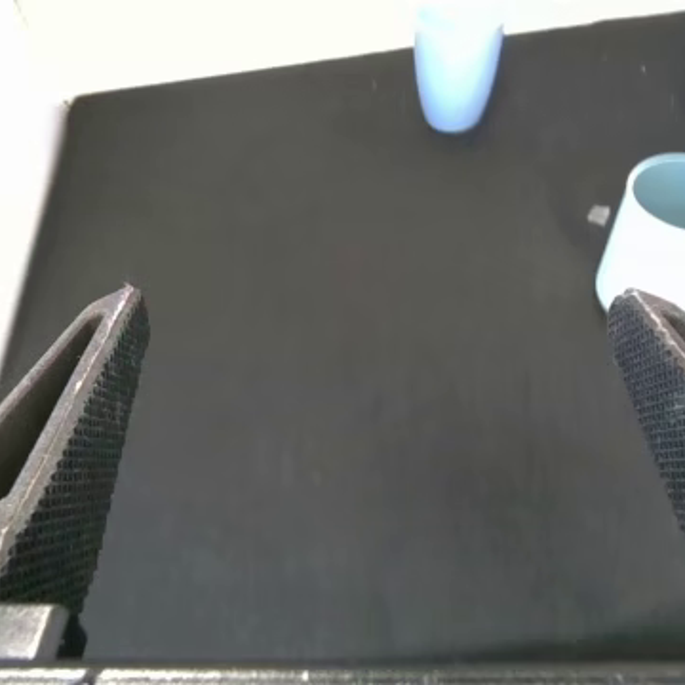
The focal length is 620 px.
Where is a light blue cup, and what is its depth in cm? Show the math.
Location: (455, 63)
Opposite edges: (415, 66), (497, 66)
Apparent size = 497 - 415 = 82 px
Actual size ≈ 6.9 cm
Depth = focal length · actual size / apparent size = 620 · 6.9 / 82 = 52.2 cm
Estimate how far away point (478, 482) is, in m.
0.367
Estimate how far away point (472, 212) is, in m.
0.510
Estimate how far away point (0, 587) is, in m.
0.069
